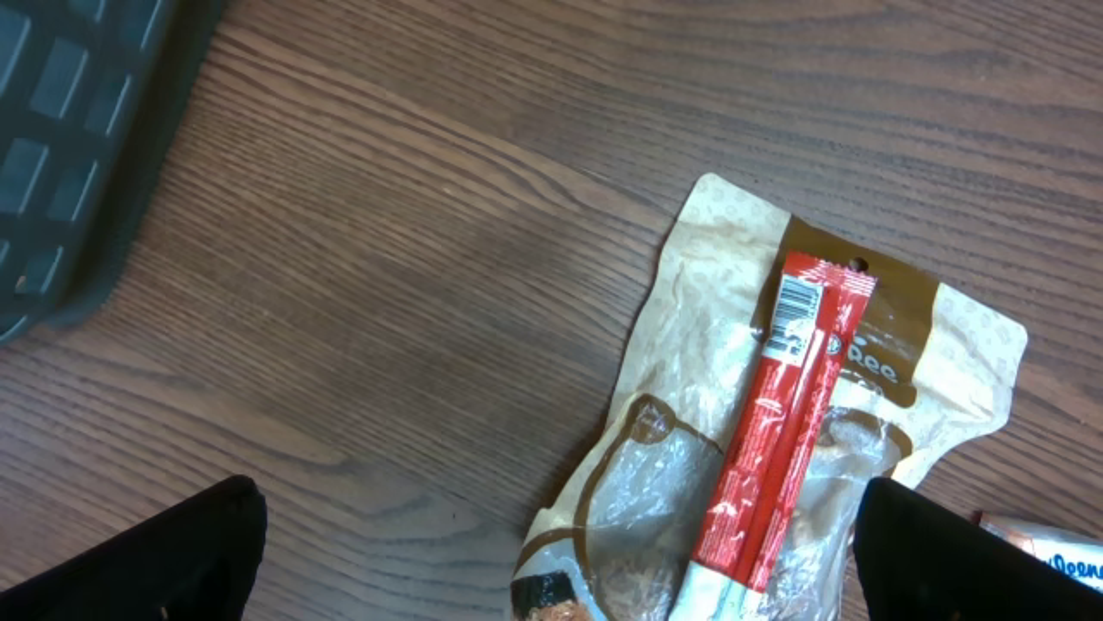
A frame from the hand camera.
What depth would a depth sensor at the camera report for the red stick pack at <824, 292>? Approximately 212mm.
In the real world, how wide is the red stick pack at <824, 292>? Approximately 28mm.
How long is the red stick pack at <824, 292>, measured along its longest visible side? Approximately 124mm.
